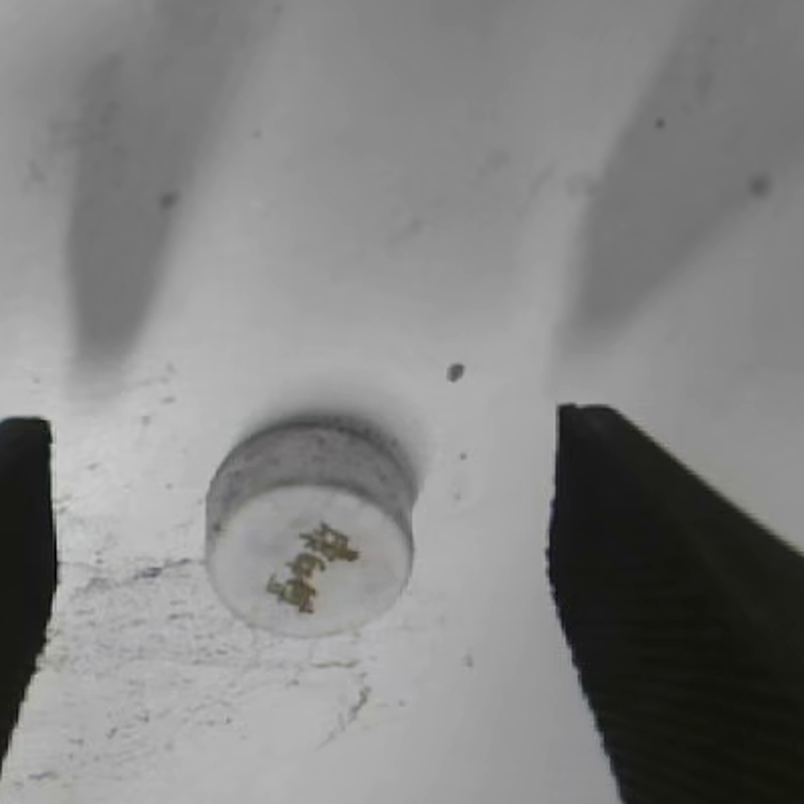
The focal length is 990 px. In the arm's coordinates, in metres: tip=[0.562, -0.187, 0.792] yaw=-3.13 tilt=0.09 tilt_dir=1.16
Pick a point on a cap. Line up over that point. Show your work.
Cap: pixel (312, 528)
Spot straight below the gripper: (312, 419)
Gap right in the picture ≈ 0.000 m
Gap up in the picture ≈ -0.011 m
Picture right, in the arm's axes = (cos(yaw), sin(yaw)) = (cos(-3.13), sin(-3.13)) = (-1.000, -0.012)
Picture up, in the arm's axes = (-sin(yaw), cos(yaw)) = (0.012, -1.000)
Move = gap right × picture right + gap up × picture up = 0.000 × (-1.000, -0.012) + (-0.011) × (0.012, -1.000) = (0.000, 0.011) m
Target = tip + move = (0.562, -0.187) + (0.000, 0.011) = (0.562, -0.176) m
Length of the move = √(0.000² + 0.011²) = 0.011 m
Lined up before the move (within 0.02 m)? 0.011 < 0.02, so yes
